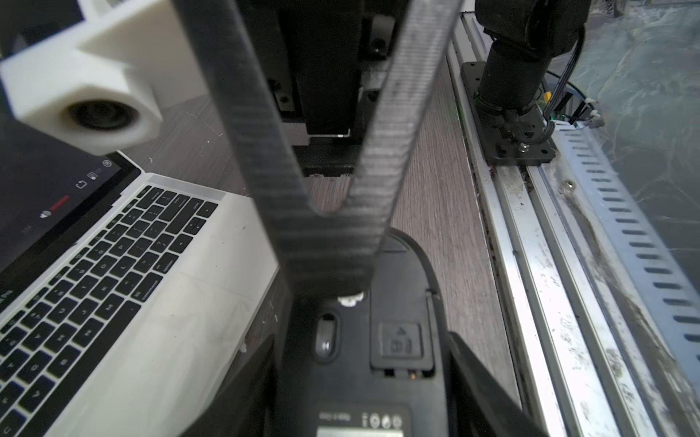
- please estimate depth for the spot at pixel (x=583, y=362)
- 16.1 cm
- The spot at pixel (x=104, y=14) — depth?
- 8.1 cm
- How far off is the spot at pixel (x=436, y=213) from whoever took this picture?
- 23.8 cm
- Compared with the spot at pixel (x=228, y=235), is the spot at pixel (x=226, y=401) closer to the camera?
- yes
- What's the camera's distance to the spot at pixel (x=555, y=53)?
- 23.6 cm
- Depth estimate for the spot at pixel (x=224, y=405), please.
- 6.3 cm
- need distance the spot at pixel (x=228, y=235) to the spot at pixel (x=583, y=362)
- 29.0 cm
